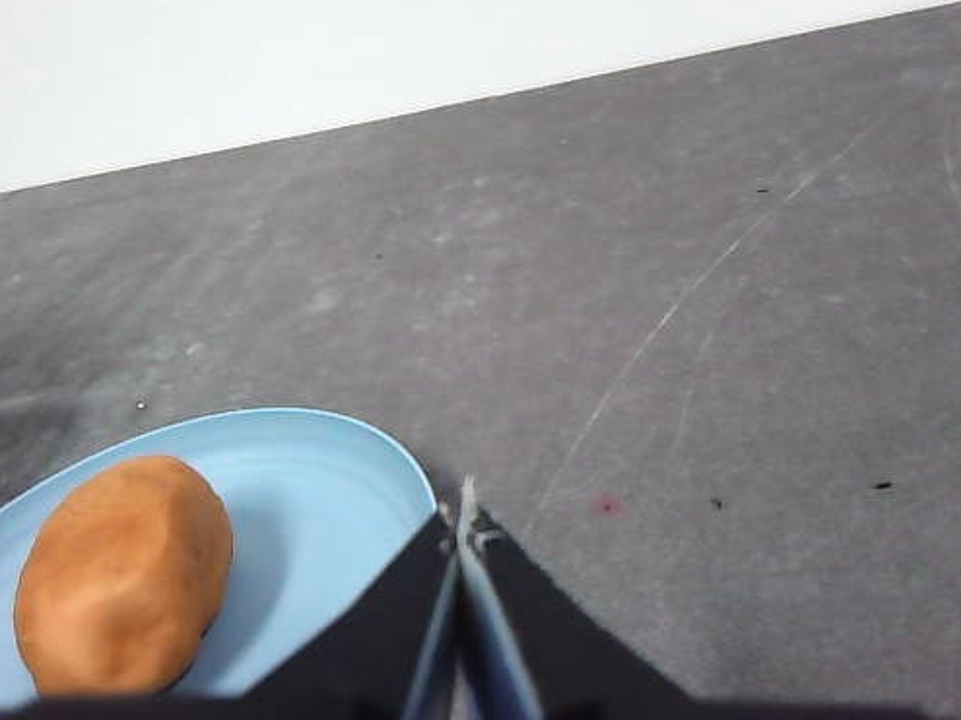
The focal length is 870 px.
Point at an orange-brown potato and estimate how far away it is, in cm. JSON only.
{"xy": [121, 590], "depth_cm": 25.0}
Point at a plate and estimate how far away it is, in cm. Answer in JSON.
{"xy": [323, 493], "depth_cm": 34.1}
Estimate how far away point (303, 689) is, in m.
0.079
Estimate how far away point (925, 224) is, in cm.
41.2
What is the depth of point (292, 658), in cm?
8.6
